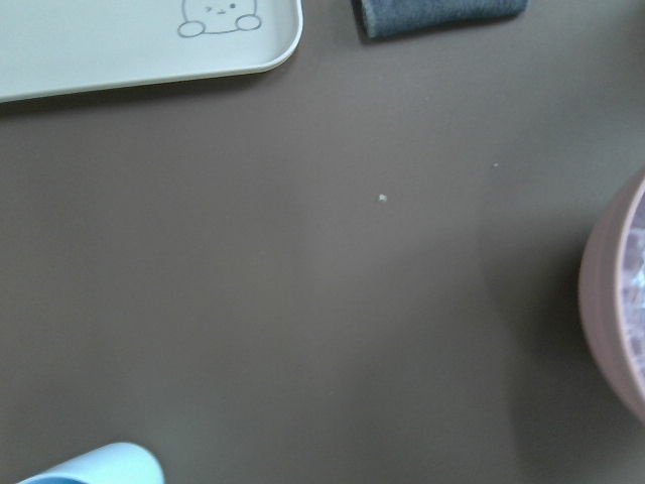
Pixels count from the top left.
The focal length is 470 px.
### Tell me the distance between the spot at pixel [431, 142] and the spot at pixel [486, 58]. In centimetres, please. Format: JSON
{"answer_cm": 7.6}

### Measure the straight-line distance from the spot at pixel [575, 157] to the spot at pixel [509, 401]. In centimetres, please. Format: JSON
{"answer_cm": 17.8}

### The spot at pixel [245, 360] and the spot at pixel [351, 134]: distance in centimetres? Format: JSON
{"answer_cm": 17.3}

